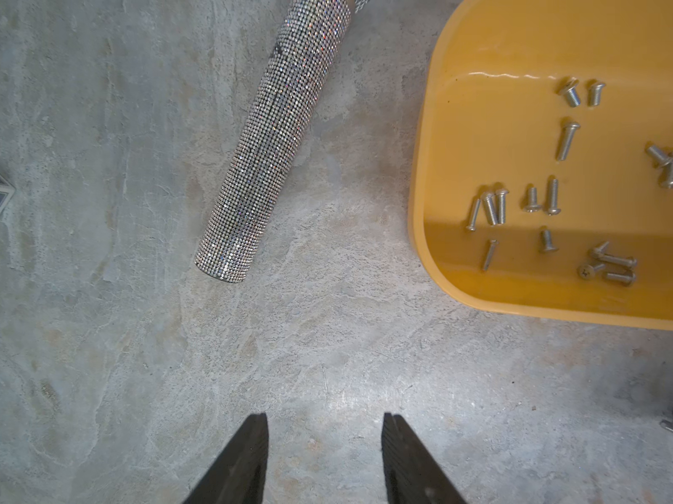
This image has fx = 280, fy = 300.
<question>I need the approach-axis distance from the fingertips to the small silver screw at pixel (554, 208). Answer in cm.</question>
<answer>13.2</answer>
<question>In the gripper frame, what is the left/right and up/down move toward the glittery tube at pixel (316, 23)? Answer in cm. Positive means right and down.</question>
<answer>(-0.7, -13.1)</answer>
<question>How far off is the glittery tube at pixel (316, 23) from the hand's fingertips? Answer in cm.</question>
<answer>19.8</answer>
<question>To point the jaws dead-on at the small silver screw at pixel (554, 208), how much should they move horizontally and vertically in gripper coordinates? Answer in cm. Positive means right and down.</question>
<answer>(16.1, -2.9)</answer>
